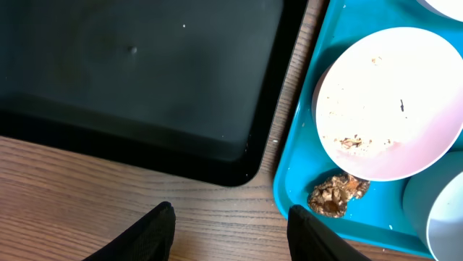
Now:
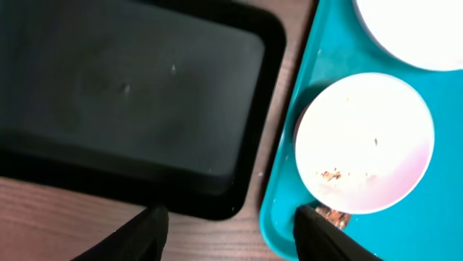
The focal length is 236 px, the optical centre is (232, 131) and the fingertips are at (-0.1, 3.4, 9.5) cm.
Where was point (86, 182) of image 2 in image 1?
[97, 146]
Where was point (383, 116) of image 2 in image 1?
[413, 77]
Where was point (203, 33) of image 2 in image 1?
out of view
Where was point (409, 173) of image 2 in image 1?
[438, 140]
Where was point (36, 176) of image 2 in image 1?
[46, 138]
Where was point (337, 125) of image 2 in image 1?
[360, 88]
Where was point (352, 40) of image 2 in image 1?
out of view
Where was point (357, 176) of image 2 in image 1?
[379, 144]
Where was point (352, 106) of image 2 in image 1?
[378, 67]
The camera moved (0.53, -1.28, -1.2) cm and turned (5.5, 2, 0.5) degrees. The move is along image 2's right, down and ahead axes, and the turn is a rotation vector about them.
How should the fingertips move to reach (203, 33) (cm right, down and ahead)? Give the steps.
Match in image 1: out of view, so can't triangulate
Depth ≈ 22.5 cm
Right of the camera = (x - centre x) × depth / focal length = (203 - 232) × 22.5 / 236 = -2.8 cm
Down from the camera = (y - centre y) × depth / focal length = (33 - 131) × 22.5 / 236 = -9.3 cm
Offset = (right, down, depth) - fingertips = (-2.8, -9.3, 22.5) - (-0.1, 3.4, 9.5) = (-2.7, -12.7, 13.0) cm
If I closed now, would that point be between the fingertips? no
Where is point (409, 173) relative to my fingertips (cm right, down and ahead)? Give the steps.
Match in image 1: (438, 140)
Lens distortion: small
Without the rotation = (438, 140) rotated by (-5.5, -2, -0.5) degrees = (426, 161)
Parallax in x = 426 - 409 = 17 px
Pixels from centre = 426 - 232 = 194 px
Depth = (focal length × move right - pixels from centre × move ahead) / parallax = (236 × 0.53 - 194 × (-1.2)) / 17 = (125.08 - (-232.8)) / 17 = 357.88 / 17 = 21.1 cm
Right of the camera ≈ 16.1 cm
Down from the camera ≈ 3.8 cm
Offset = (right, down, depth) - fingertips = (16.1, 3.8, 21.1) - (-0.1, 3.4, 9.5) = (16.2, 0.4, 11.6) cm
If I closed now, would that point be between the fingertips? no
